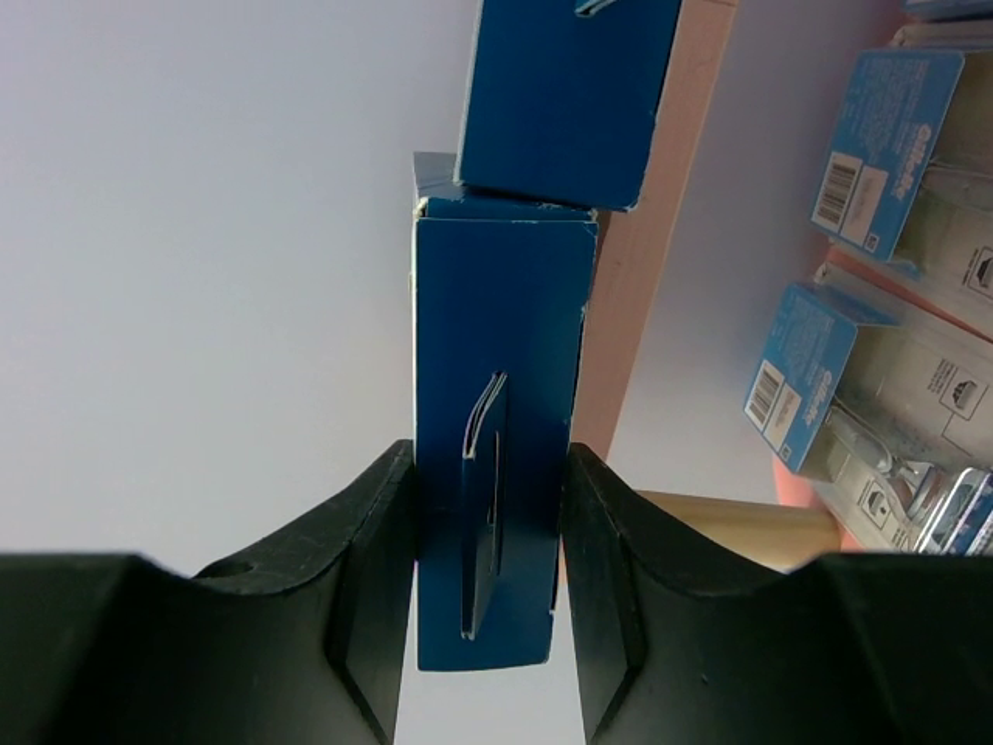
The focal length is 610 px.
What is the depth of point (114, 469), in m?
0.370
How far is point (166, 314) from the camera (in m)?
0.332
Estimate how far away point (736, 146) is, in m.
0.299
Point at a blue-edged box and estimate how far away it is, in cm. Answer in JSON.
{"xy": [501, 264], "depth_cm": 11.2}
